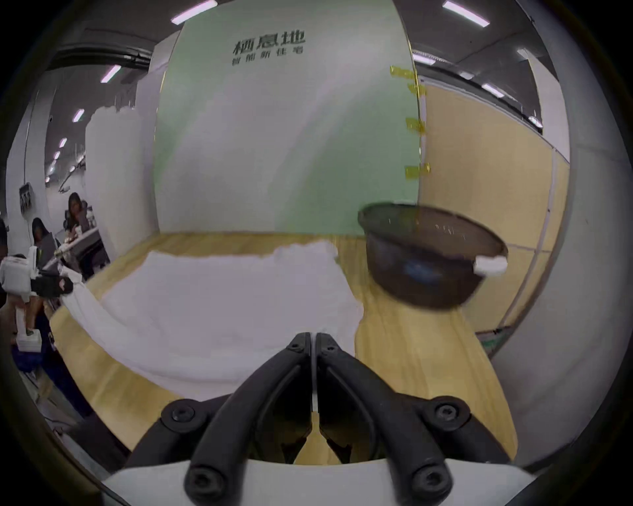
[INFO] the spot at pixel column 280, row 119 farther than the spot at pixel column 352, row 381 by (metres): 0.48
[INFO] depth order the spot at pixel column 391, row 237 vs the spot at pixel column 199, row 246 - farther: spot at pixel column 199, row 246
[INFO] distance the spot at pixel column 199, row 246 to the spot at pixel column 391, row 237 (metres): 0.62
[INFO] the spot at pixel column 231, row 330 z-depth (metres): 0.29
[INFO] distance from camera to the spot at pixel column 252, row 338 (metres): 0.27
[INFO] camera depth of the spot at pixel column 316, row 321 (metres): 0.31
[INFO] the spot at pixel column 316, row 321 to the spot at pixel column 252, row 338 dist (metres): 0.11
